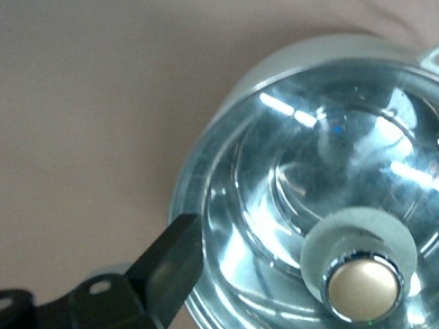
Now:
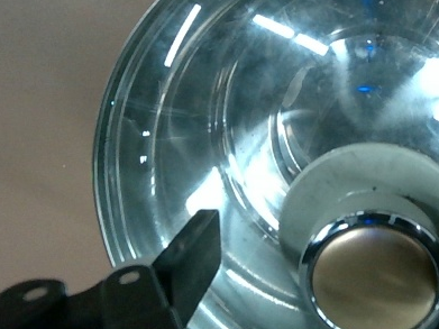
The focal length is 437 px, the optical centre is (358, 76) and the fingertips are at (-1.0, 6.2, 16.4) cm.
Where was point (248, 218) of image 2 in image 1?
[257, 249]
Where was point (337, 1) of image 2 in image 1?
[326, 94]
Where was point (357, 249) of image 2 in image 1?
[353, 273]
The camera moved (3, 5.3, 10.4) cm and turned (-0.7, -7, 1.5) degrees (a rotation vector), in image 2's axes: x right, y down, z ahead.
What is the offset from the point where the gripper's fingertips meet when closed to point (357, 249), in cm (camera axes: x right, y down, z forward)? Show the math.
Same point in image 1: (353, 273)
Lens distortion: small
Without the rotation = (353, 273) rotated by (0.7, 7, -1.5) degrees = (412, 267)
Disparity in x = 412 − 357 = 55 px
Pixels from centre = 412 − 358 = 54 px
Depth = (focal length × move right − pixels from centre × move ahead) / disparity = (437 × 3 − 54 × 10.4) / 55 = (1311 − 561.6) / 55 = 749.4 / 55 = 13.6 cm
Right of the camera = (x − centre x) × depth / focal length = (357 − 358) × 13.6 / 437 = 0.0 cm
Down from the camera = (y − centre y) × depth / focal length = (249 − 76) × 13.6 / 437 = 5.4 cm
From the fingertips = (right, down, depth) − fingertips = (0.0, 5.4, 13.6) − (-1.0, 6.2, 16.4) = (1.0, -0.8, -2.8) cm
Between the fingers? maybe
